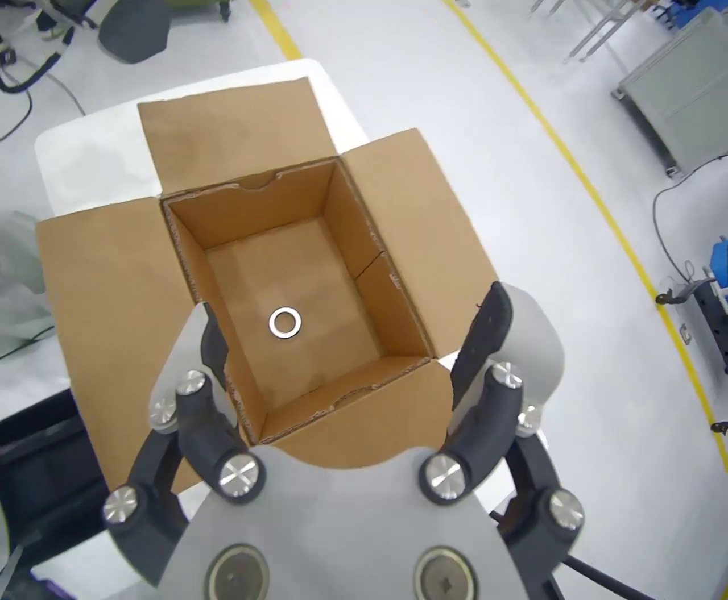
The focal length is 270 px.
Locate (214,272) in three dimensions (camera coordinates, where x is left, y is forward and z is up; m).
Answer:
(0.228, 0.451, 0.030)

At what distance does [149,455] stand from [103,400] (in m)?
0.244

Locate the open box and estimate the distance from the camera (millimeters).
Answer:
(228, 133), 336 millimeters

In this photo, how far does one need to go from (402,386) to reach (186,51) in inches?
70.02

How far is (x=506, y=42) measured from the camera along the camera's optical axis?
1827mm

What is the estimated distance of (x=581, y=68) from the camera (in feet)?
6.612

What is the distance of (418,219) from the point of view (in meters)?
0.359

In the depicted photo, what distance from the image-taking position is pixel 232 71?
1.257 meters

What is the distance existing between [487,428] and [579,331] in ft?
5.879

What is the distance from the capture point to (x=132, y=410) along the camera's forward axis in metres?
0.246

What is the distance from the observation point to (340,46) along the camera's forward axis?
1.442 meters

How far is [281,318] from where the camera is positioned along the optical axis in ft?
1.491

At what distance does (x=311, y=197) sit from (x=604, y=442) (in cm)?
185.5

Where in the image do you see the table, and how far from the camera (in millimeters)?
(86, 136), 454 millimeters

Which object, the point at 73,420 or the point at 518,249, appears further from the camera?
the point at 518,249

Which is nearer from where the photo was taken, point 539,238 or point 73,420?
point 73,420

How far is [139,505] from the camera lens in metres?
0.061

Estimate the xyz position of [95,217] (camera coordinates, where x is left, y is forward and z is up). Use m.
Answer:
(0.272, 0.277, 0.078)

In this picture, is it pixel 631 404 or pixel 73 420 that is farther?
pixel 631 404
